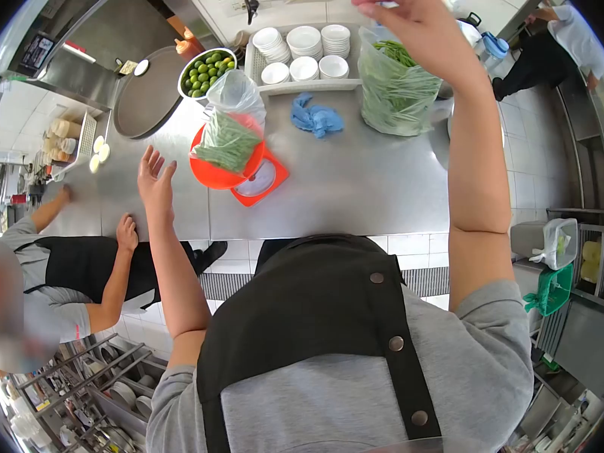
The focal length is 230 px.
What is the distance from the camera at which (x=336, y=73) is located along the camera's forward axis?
49.7 cm

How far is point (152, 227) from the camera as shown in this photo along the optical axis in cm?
34.1

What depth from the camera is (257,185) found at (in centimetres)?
55.5

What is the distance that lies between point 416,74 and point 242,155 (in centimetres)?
35.7

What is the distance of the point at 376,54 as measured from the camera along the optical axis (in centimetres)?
30.7

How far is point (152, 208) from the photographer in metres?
0.34

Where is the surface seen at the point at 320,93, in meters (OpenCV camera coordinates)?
(0.052, -0.375, 0.579)

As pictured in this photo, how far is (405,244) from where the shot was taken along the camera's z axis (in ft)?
4.58

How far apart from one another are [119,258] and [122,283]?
0.08 meters

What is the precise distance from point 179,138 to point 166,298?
1.691ft

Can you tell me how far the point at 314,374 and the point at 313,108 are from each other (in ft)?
1.88

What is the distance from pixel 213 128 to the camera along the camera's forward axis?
0.41 m

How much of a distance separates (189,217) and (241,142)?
32.2 cm

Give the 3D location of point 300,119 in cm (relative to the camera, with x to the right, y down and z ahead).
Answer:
(-0.4, -27.2, 54.8)

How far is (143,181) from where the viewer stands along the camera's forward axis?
331 mm

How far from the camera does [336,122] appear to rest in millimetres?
527

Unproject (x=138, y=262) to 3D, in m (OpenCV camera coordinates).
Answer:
(-0.576, 0.124, 0.667)
